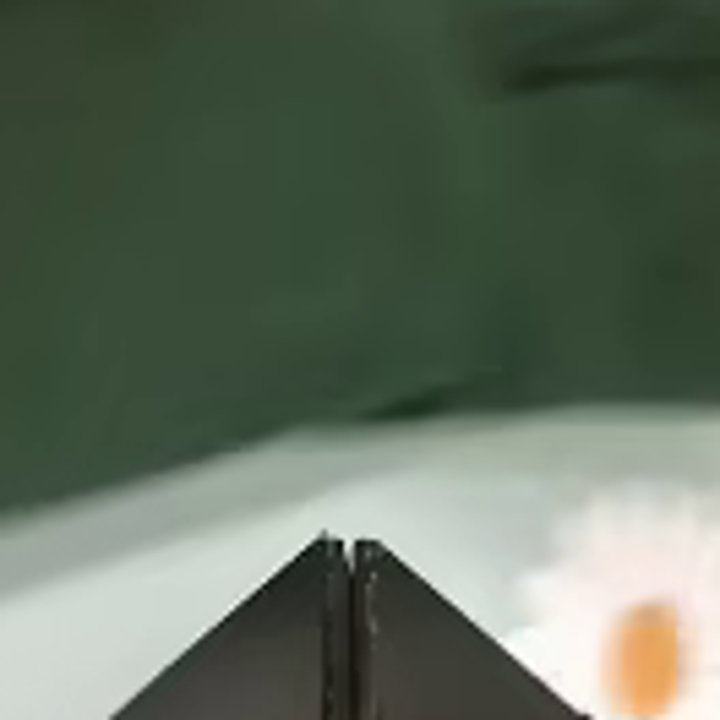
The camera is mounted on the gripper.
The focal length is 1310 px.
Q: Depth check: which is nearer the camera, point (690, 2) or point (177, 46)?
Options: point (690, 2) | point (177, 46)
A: point (177, 46)
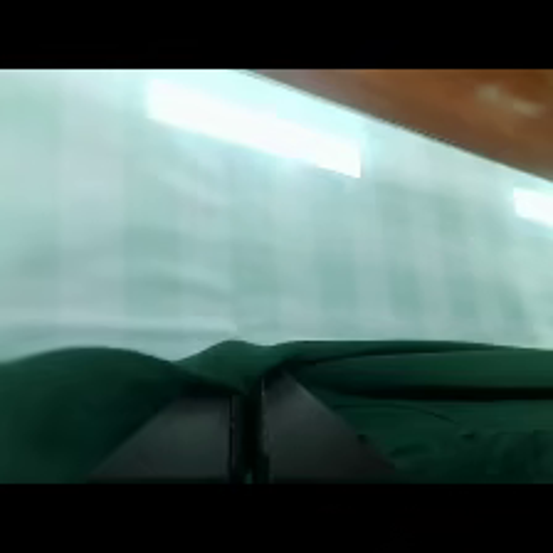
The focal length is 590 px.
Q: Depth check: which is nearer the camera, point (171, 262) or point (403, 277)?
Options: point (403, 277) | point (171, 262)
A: point (171, 262)
